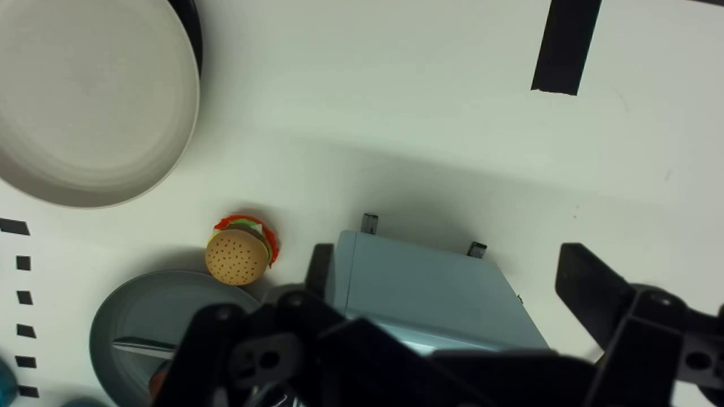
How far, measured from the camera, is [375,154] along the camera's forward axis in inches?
18.78

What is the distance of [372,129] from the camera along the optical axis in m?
0.468

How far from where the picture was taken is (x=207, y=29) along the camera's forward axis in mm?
435

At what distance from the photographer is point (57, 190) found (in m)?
0.434

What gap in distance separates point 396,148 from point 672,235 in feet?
1.168

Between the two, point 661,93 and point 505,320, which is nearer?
point 505,320

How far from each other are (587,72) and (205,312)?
1.567 feet

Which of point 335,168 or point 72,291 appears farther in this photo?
point 72,291

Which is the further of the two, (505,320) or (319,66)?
(319,66)

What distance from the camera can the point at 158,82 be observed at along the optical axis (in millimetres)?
430

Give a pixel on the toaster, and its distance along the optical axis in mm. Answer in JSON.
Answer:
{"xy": [440, 294], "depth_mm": 379}

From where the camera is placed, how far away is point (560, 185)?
49.0cm

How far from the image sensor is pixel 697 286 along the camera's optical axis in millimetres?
530

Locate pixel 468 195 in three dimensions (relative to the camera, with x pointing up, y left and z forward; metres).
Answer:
(0.010, -0.125, 0.494)

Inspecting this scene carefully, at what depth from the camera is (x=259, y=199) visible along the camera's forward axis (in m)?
0.493

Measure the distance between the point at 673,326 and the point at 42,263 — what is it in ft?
2.102

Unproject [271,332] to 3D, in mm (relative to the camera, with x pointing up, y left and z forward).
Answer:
(-35, 25, 112)

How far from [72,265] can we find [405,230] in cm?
42.1
